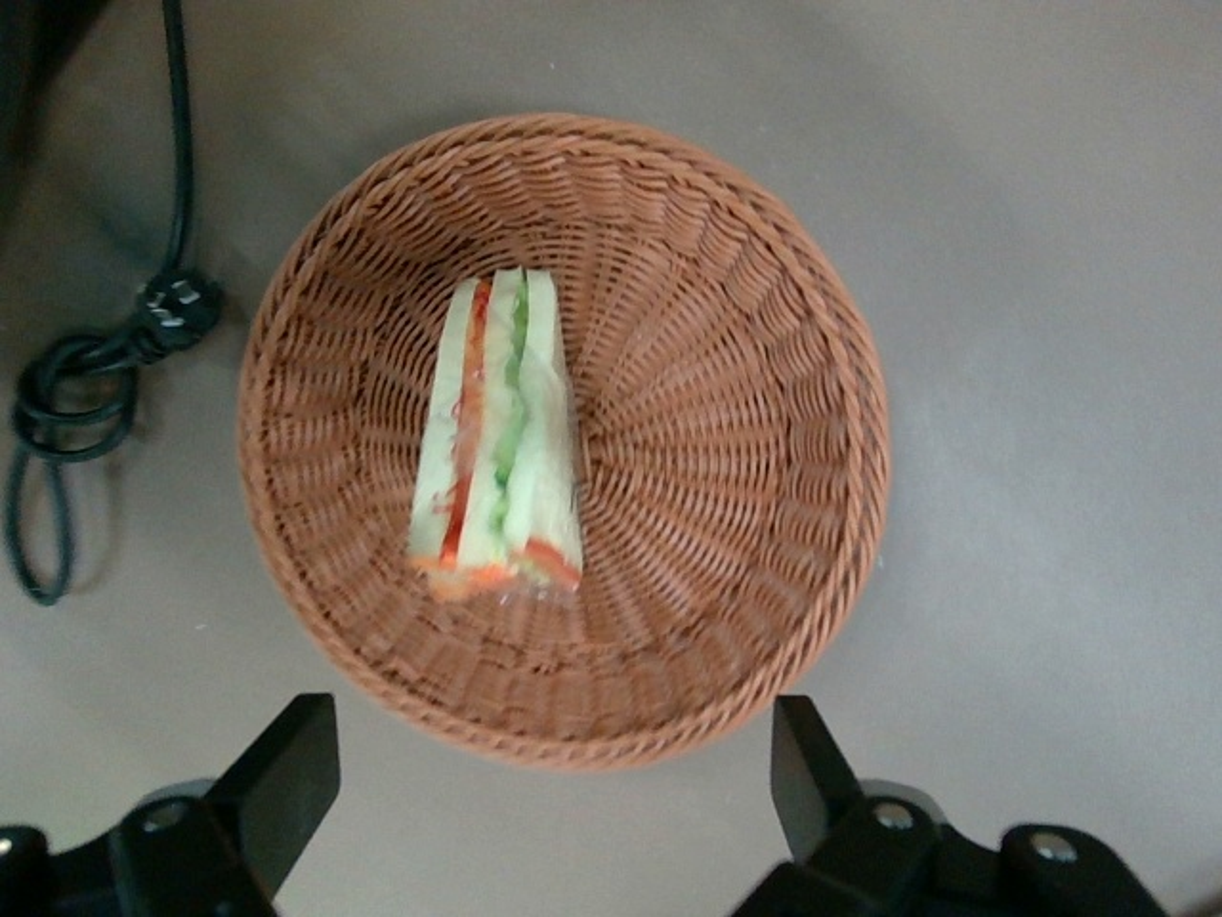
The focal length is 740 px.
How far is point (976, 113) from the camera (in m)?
0.321
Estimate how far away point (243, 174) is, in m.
0.373
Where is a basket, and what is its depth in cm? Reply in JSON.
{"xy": [745, 461], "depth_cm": 35.1}
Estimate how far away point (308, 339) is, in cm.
34.4
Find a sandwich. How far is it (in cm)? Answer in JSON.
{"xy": [499, 446], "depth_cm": 28.2}
